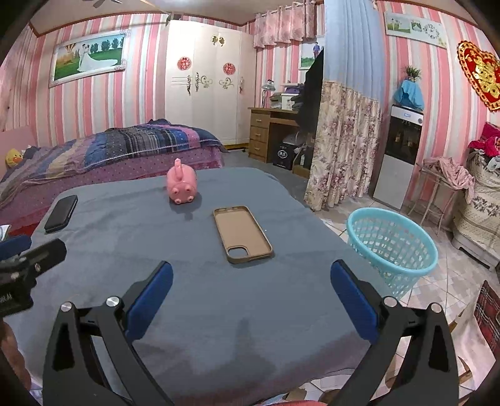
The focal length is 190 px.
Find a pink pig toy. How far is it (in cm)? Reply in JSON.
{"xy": [181, 176], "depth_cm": 39.8}
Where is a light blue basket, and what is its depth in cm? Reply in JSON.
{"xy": [394, 244], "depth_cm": 43.0}
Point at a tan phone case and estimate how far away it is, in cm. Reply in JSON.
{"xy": [238, 227], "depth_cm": 35.8}
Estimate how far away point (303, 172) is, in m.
2.152
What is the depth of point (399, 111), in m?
1.267
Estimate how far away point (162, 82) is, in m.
2.136
